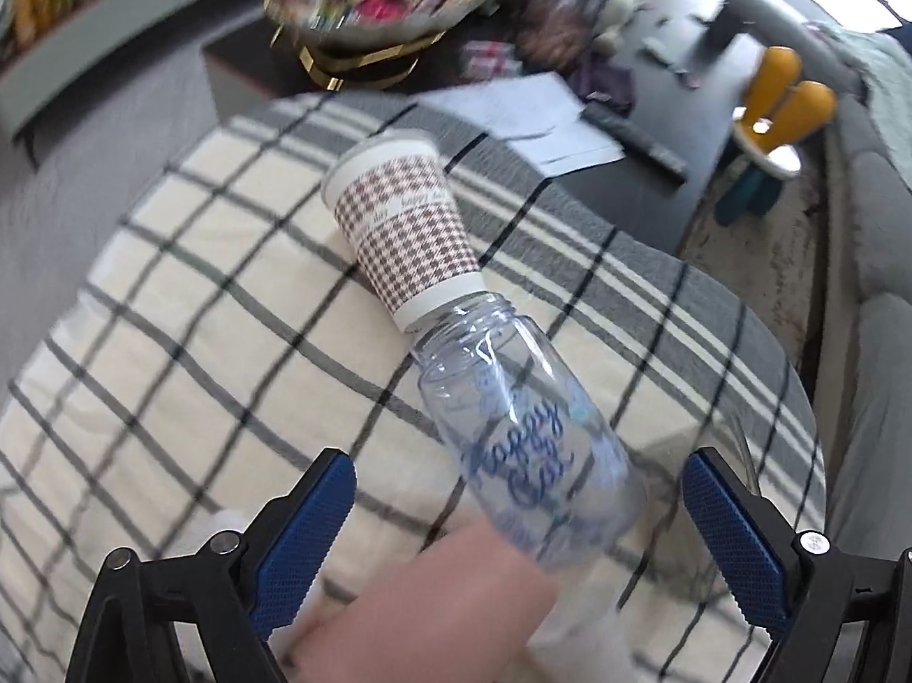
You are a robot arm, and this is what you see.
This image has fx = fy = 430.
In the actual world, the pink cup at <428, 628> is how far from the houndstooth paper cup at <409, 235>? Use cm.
17.0 centimeters

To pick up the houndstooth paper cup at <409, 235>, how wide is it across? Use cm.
5.9 centimeters

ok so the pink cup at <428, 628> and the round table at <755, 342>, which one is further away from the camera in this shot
the round table

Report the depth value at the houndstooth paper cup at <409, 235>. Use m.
0.195 meters

